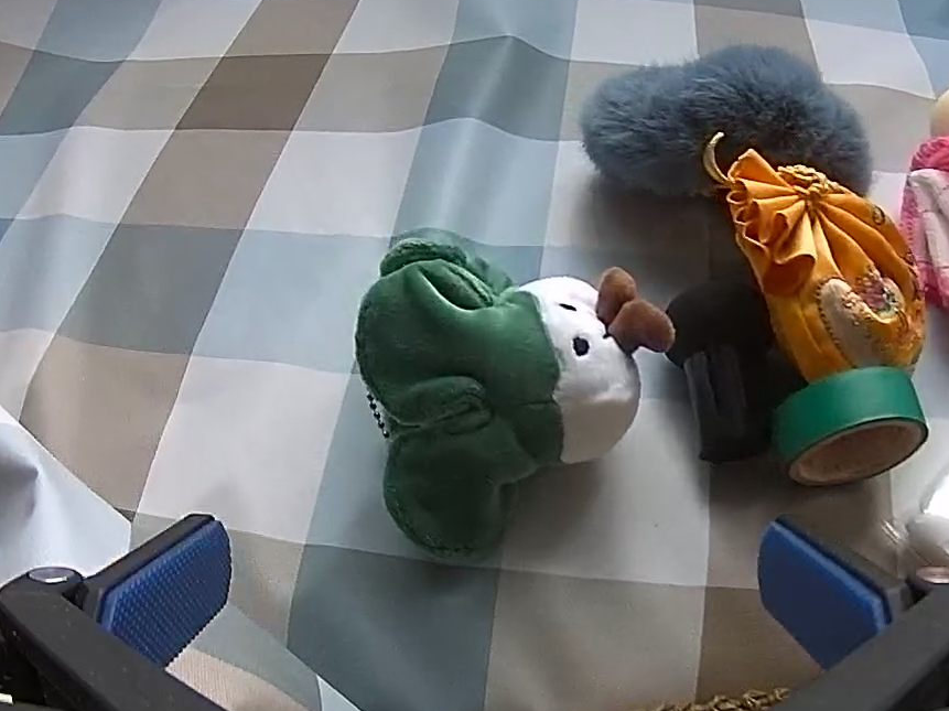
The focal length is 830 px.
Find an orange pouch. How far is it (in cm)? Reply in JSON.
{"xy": [825, 276], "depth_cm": 22.5}
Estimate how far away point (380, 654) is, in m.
0.24
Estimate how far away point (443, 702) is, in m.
0.23
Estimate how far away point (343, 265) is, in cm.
31.2
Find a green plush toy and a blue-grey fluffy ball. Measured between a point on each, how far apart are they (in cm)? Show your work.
Green plush toy: pixel (483, 386), depth ≈ 21.9 cm
Blue-grey fluffy ball: pixel (735, 127), depth ≈ 26.2 cm
Gap across the image ≈ 11.7 cm
Depth gap = 26.2 - 21.9 = 4.3 cm
Straight-line distance = √(gap across the image² + depth gap²) = √(11.7² + 4.3²) = 12.5 cm
